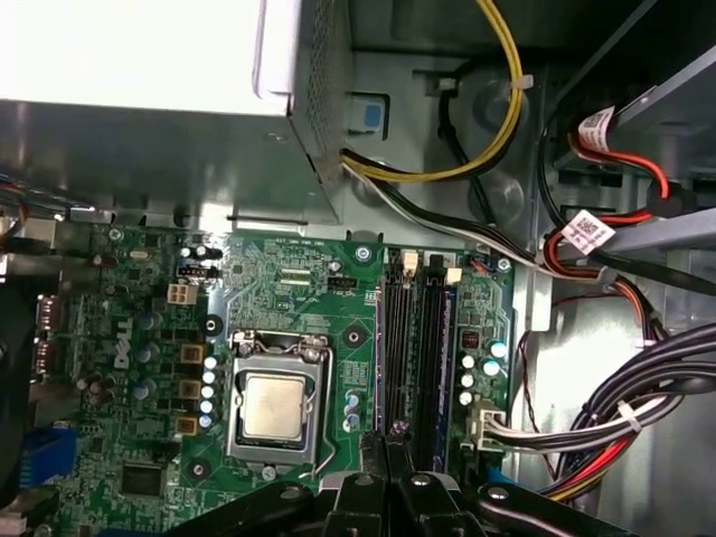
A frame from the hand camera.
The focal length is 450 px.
> Would shoving the green computer board located at <232, 363> rightward bring it closer to the middle of the picture?
yes
> For the slowest grab of the green computer board located at <232, 363>, should the gripper parked at the right or left edge of the picture be used?
right
